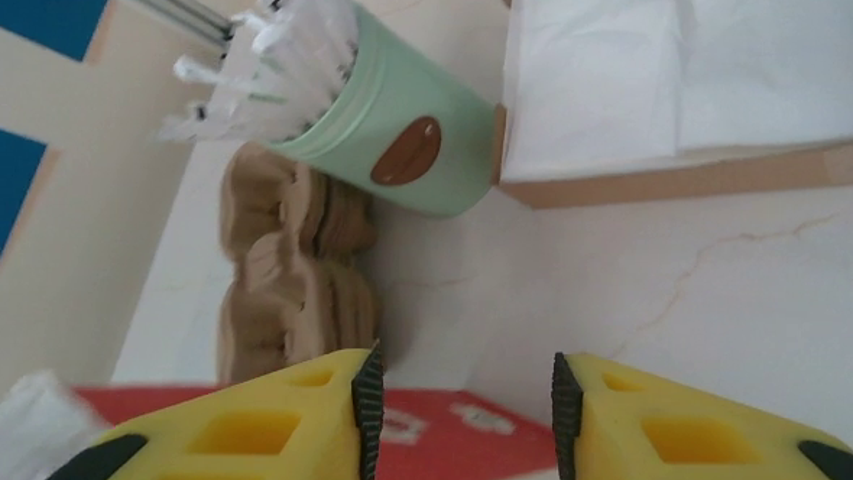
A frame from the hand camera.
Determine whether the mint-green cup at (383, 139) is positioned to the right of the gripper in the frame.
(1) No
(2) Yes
(1)
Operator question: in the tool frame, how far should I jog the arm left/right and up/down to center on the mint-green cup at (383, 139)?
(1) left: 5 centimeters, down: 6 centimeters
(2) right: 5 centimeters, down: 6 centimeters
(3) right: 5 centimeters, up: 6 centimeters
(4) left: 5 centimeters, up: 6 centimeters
(1)
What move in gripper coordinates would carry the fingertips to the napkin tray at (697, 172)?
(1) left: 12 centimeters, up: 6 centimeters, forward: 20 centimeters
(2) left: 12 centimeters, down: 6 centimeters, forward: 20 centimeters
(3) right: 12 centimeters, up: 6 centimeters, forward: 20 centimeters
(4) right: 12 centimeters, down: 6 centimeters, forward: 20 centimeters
(4)
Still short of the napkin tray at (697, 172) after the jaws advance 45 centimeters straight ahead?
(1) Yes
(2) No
(2)
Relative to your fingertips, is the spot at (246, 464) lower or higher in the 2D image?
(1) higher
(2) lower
(2)
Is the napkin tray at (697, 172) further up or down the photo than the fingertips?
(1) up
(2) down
(1)
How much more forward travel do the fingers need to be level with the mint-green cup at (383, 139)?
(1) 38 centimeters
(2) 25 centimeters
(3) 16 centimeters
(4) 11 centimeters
(2)
